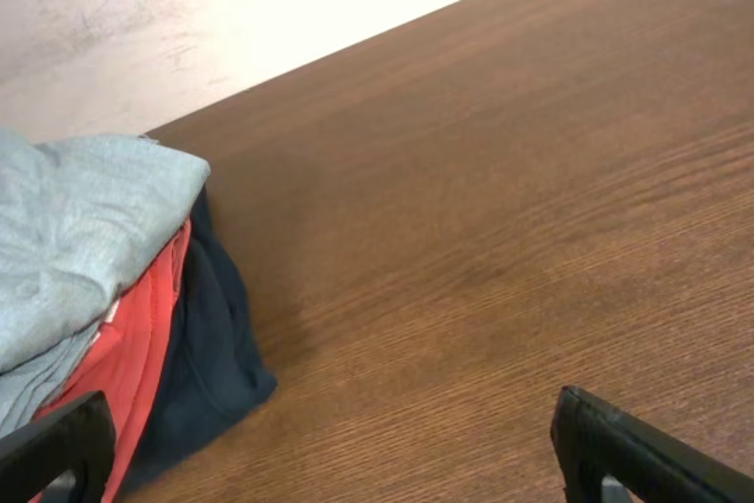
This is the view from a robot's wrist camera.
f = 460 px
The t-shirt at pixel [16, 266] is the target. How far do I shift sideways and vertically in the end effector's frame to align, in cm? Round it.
It's 16 centimeters to the left and 3 centimeters down in the gripper's frame.
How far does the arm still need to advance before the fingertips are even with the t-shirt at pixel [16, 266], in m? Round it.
The t-shirt at pixel [16, 266]: 0.12 meters.
